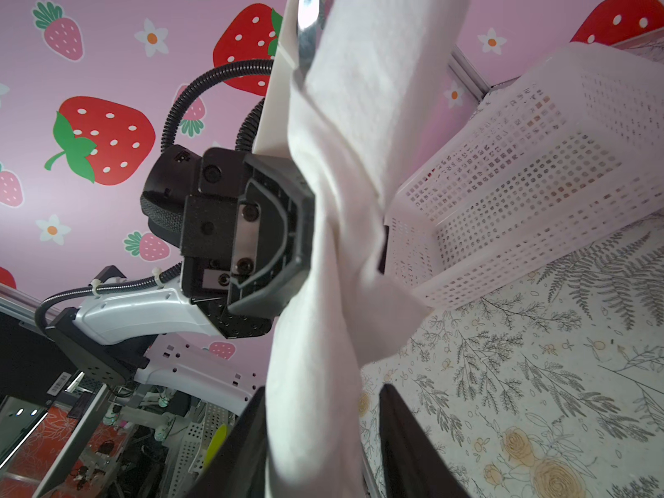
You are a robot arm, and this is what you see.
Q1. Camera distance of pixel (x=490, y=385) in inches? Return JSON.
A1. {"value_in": 13.5}

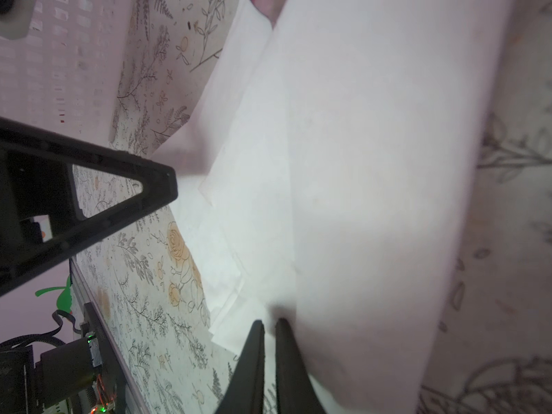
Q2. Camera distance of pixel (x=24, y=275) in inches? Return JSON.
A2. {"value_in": 3.2}

